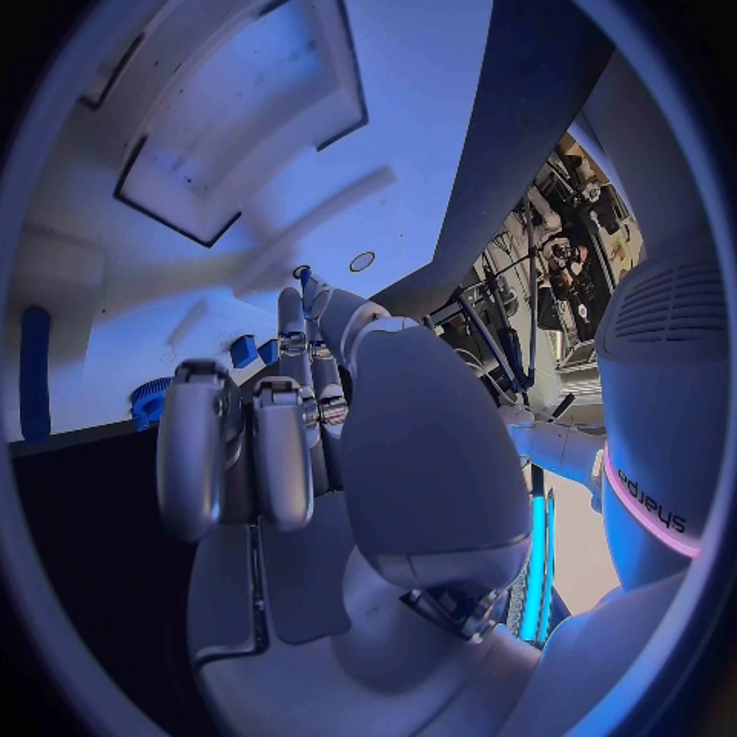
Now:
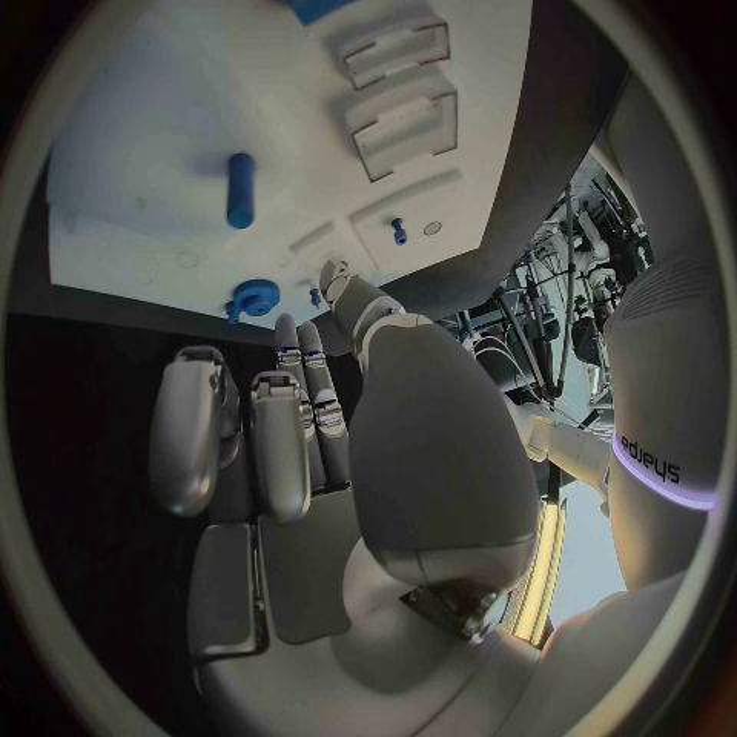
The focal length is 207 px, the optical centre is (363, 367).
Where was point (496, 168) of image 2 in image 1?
[452, 154]
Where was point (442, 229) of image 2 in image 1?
[377, 258]
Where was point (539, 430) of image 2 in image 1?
[519, 434]
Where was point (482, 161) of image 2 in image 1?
[429, 147]
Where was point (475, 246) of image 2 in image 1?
[427, 262]
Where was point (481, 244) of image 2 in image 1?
[434, 258]
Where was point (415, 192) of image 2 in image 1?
[318, 222]
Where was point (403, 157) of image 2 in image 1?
[257, 176]
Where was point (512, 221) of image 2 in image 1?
[472, 223]
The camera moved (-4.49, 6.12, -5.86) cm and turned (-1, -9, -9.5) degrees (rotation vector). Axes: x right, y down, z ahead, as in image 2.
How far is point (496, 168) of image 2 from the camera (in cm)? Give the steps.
Match in image 1: (452, 154)
Lens distortion: too large to triangulate
Depth by eye ≈ 14.0 cm
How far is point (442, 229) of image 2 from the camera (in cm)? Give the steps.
Match in image 1: (377, 258)
Lens distortion: too large to triangulate
Depth by eye ≈ 22.0 cm
